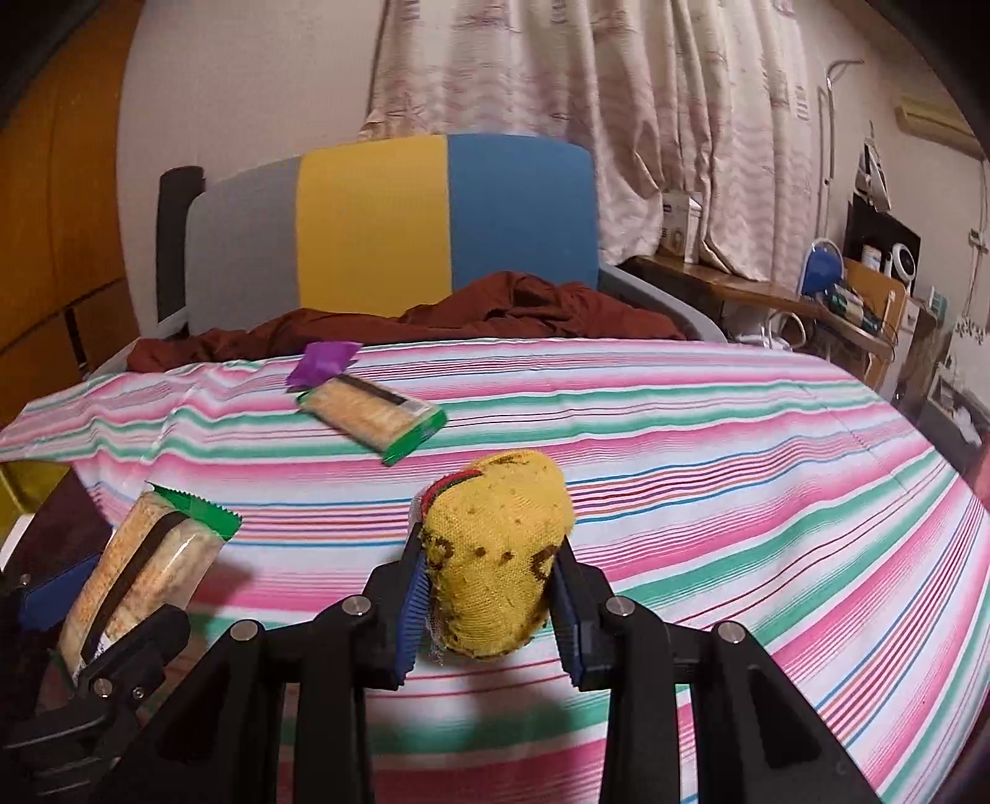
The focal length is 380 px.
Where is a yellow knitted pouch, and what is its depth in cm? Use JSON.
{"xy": [496, 520], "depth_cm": 10.2}
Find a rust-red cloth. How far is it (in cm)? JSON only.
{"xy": [500, 305], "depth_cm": 53.6}
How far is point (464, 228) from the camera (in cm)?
80.4
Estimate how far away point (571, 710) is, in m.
0.111
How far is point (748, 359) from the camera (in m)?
0.400
